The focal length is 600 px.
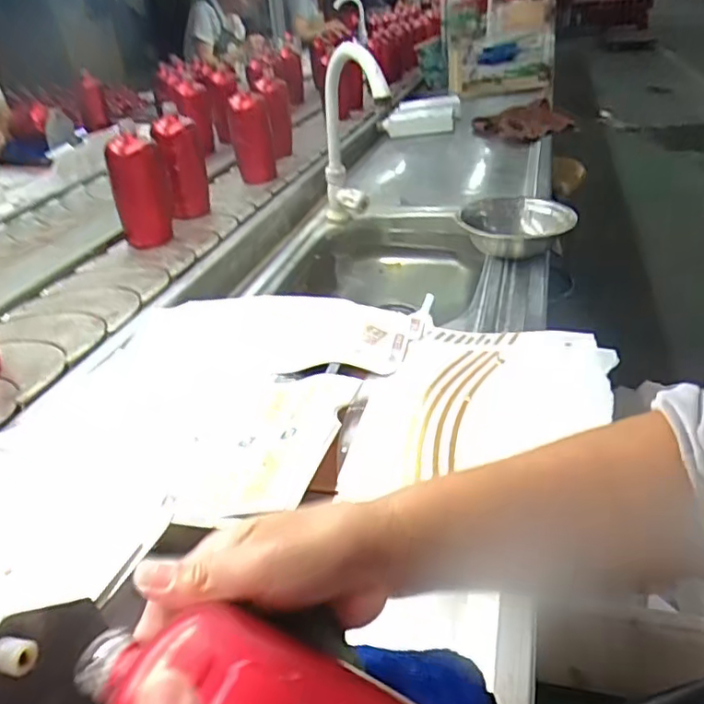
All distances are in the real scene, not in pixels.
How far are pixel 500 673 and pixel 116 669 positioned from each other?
0.901ft

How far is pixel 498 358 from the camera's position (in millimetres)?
622

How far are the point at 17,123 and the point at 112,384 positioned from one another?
4.764 feet

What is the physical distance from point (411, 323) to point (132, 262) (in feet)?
1.70

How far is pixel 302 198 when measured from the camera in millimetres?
1190

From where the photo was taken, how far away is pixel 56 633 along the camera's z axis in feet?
1.00

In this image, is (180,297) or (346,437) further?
(180,297)

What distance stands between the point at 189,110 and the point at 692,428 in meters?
1.55

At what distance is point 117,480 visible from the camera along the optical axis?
521 millimetres

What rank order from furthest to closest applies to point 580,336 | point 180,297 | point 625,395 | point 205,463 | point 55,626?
point 625,395, point 180,297, point 580,336, point 205,463, point 55,626

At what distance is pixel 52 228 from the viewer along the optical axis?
1.15m

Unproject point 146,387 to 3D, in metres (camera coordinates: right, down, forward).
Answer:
(-0.222, 0.038, 0.647)

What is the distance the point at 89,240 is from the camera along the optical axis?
103.2 cm

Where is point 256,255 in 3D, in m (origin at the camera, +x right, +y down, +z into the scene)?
(-0.171, -0.173, 1.076)

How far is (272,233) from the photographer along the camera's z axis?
3.693 feet

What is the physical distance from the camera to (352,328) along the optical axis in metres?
0.68

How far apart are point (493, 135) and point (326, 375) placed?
46.46 inches

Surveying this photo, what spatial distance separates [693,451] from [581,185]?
74.97 inches

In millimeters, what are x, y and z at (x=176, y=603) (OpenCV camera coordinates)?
(-76, 109, 259)

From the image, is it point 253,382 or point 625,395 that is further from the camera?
point 625,395

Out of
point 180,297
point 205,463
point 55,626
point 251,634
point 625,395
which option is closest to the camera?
point 251,634

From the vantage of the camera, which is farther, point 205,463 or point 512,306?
point 512,306

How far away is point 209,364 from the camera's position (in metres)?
0.68
